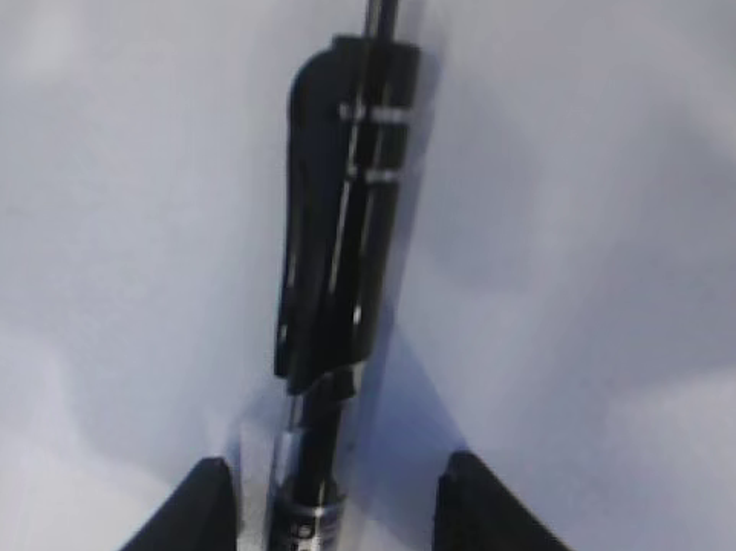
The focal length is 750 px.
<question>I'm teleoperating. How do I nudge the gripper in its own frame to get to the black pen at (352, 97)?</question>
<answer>Approximately 3 mm to the right, 60 mm up and 3 mm back.</answer>
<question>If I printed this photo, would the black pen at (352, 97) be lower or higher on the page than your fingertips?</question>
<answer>In the photo, the black pen at (352, 97) appears higher than the fingertips.</answer>
